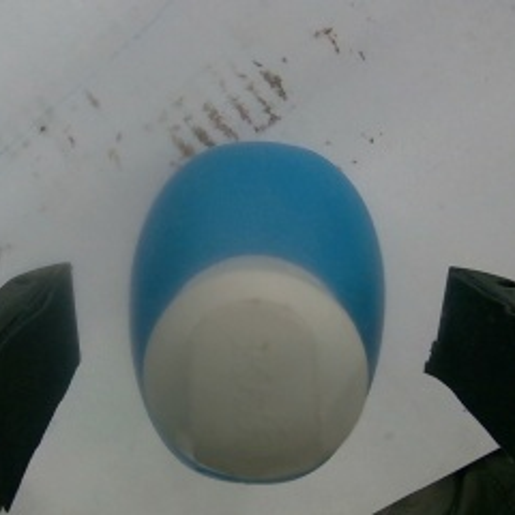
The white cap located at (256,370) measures 3.1 cm across.
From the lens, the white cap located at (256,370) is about 5.8 cm away.
